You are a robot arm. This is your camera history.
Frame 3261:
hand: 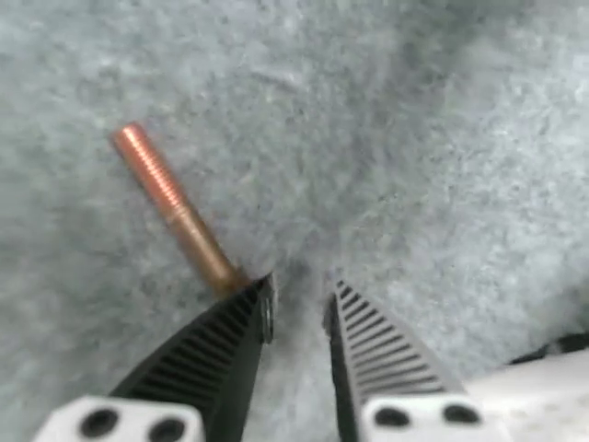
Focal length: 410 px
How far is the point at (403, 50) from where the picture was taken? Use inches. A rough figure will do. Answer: around 4 inches
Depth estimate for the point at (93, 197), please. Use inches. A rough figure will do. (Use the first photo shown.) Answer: around 5 inches
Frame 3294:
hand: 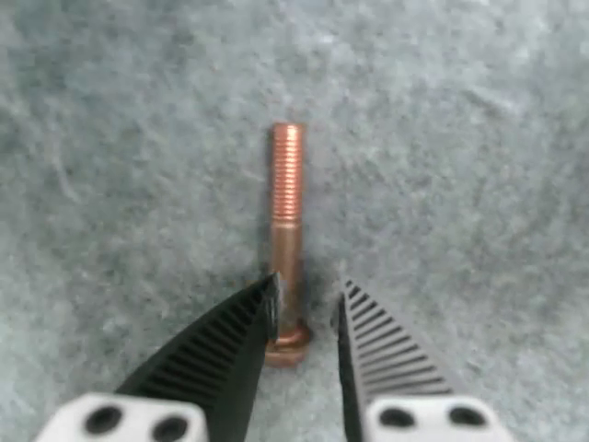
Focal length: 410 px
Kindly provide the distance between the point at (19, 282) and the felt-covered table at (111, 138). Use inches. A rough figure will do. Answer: around 3 inches
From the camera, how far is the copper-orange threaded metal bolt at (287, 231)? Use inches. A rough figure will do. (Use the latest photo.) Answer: around 5 inches
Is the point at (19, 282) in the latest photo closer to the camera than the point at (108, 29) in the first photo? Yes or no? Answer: no
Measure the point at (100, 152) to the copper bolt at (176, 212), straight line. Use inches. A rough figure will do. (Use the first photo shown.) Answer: around 1 inch
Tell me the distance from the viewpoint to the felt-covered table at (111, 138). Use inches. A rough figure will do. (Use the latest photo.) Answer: around 5 inches
